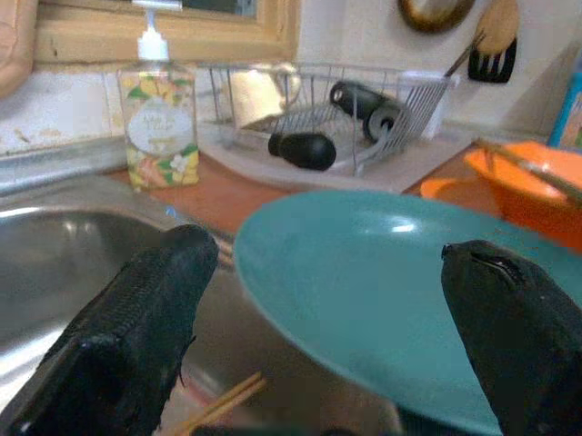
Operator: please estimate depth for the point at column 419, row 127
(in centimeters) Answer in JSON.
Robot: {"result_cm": 60.3}
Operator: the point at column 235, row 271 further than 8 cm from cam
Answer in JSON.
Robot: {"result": true}
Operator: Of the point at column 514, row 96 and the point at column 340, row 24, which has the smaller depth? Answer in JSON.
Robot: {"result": "point at column 514, row 96"}
